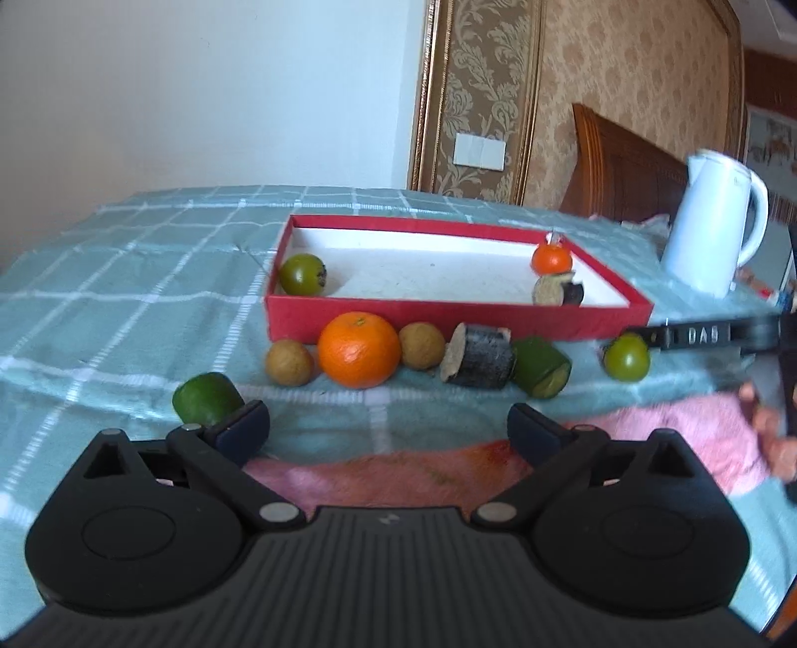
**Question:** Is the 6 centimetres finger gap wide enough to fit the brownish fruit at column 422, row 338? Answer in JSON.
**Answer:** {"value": true}

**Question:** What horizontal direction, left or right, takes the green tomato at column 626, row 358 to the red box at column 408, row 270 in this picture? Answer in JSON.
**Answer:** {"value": "left"}

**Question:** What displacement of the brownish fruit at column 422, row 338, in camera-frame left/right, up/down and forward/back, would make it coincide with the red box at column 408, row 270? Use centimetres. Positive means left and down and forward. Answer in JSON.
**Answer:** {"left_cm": 0.0, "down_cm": -5.4, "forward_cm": 14.2}

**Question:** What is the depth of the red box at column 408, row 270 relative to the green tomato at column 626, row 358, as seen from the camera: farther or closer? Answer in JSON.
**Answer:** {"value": "farther"}

